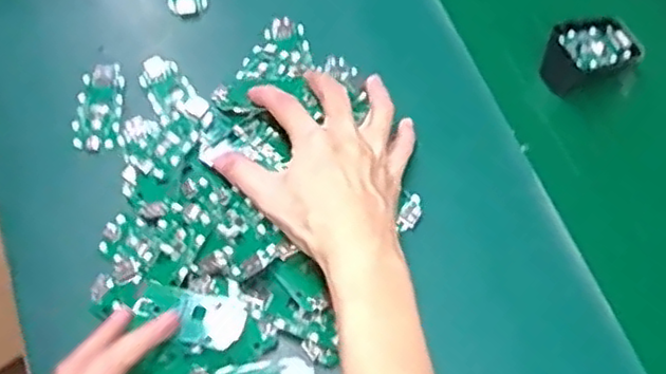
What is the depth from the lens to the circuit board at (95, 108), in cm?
48.2
